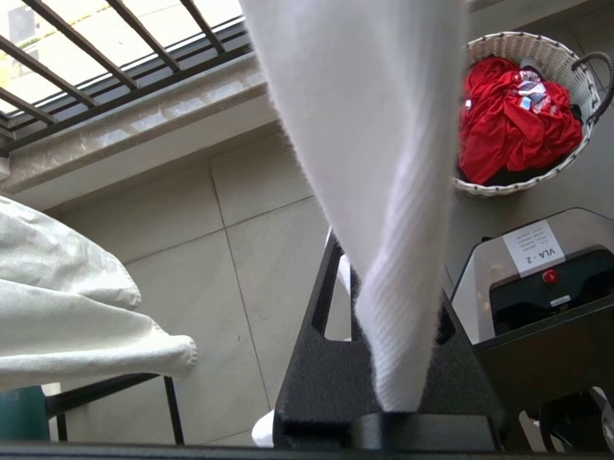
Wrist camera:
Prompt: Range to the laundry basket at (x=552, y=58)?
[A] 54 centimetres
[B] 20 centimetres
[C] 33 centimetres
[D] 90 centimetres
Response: D

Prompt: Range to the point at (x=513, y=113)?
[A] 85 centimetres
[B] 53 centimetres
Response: A

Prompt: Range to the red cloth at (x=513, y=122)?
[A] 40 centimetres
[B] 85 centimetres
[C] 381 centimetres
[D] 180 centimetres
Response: B

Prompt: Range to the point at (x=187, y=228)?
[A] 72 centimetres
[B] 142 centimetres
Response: B

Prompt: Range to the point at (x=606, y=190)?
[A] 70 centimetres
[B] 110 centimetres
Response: B

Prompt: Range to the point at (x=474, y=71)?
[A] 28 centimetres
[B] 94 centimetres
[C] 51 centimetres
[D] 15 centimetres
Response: B

